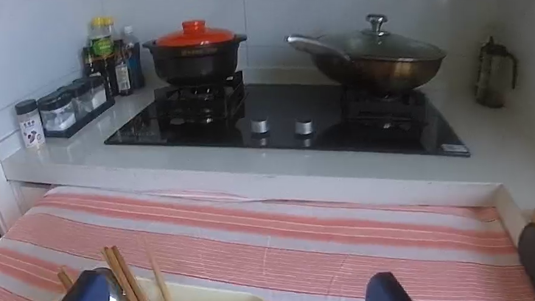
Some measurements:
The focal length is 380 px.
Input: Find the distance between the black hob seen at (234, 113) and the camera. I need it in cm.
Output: 88.1 cm
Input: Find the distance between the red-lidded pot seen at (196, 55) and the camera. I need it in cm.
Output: 81.0 cm
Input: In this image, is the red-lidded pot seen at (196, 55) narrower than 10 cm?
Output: Nope
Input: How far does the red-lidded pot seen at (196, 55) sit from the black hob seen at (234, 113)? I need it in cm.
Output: 16.4 cm
